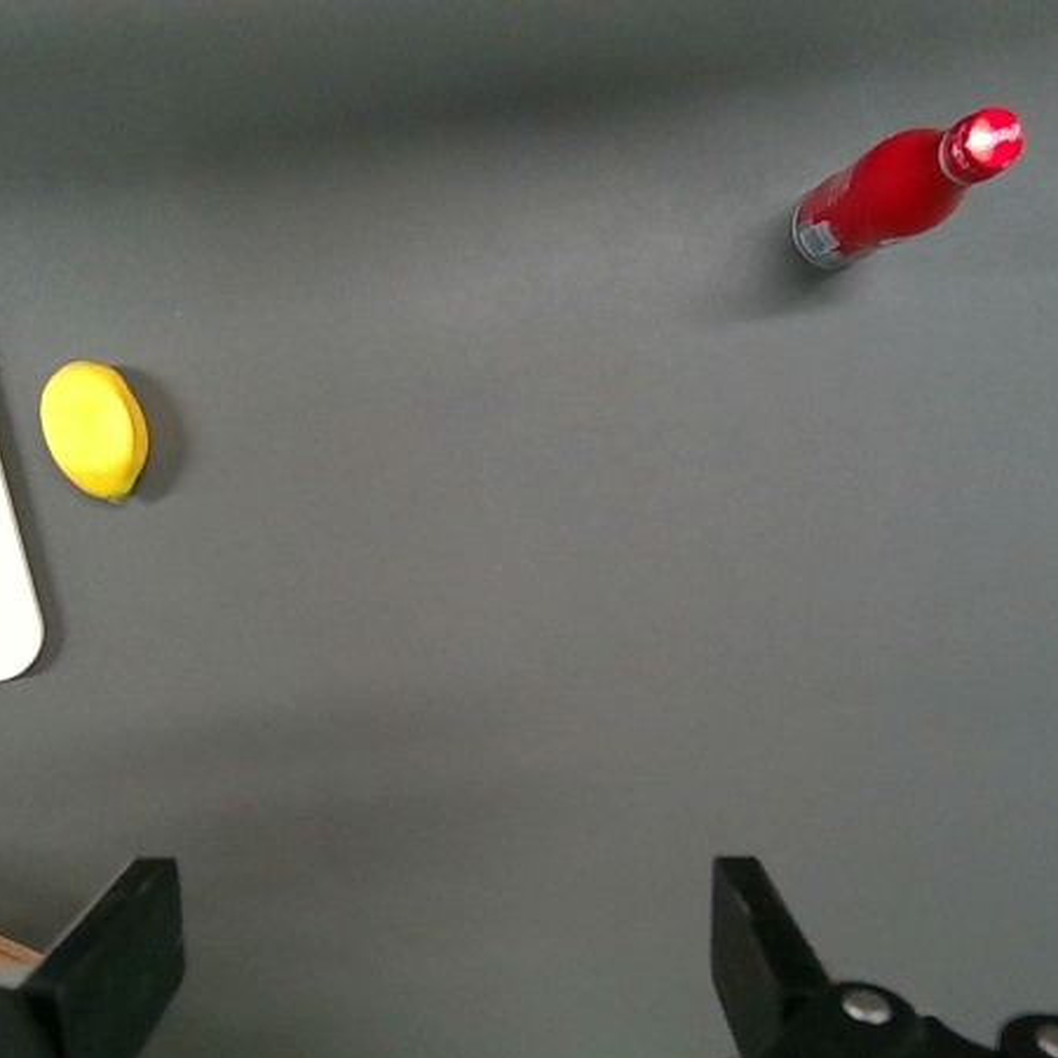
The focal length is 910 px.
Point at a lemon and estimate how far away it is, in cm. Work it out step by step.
Location: (95, 428)
Endpoints: (63, 366), (127, 494)
Size in the image = sqrt((127 - 63)^2 + (494 - 366)^2) = 143 px
True size ≈ 8.5 cm
Depth = focal length * true size / size in the image = 910 * 8.5 / 143 = 54.1 cm
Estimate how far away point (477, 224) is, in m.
0.57
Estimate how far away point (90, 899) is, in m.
0.64
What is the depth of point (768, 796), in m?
0.64
